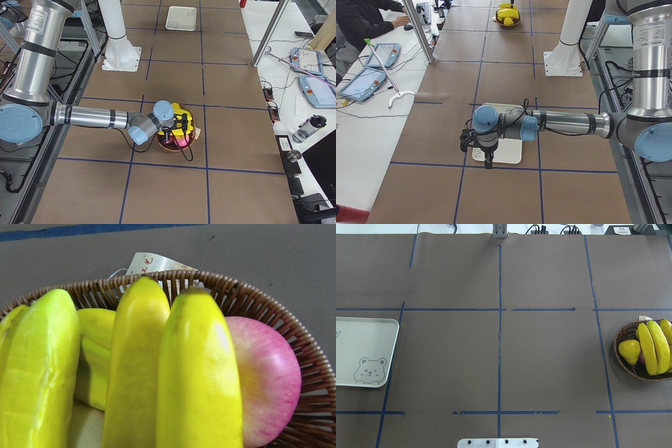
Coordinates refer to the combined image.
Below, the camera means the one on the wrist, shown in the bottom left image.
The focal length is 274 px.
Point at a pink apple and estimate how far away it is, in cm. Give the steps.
Location: (267, 381)
Edges: (259, 322), (276, 435)
Size in pixels = √((276 - 259)² + (435 - 322)²) = 114 px
Real size ≈ 6.6 cm
Distance = focal length · real size / size in pixels = 274 · 6.6 / 114 = 15.9 cm
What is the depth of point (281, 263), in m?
0.225
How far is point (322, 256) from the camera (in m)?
0.218
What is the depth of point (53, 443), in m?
0.152
